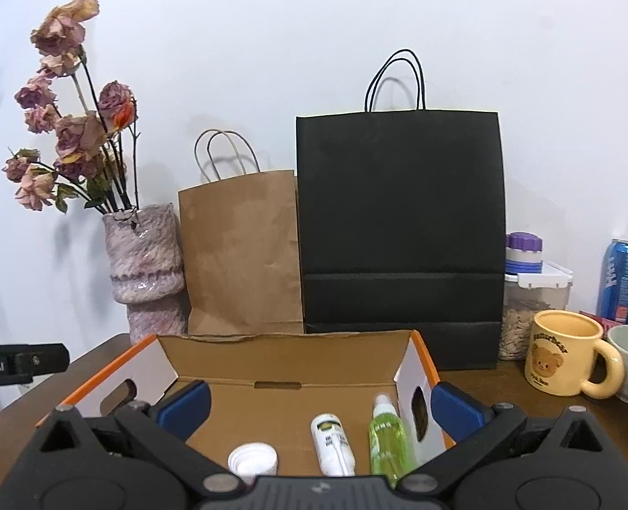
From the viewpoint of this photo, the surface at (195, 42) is 20.7 in away.
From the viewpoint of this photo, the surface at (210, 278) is 20.6 in away.
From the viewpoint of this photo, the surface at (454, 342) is 15.8 in away.
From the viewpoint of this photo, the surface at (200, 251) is 20.8 in away.
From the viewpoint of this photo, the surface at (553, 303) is 14.5 in away.
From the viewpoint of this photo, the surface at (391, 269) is 16.1 in away.
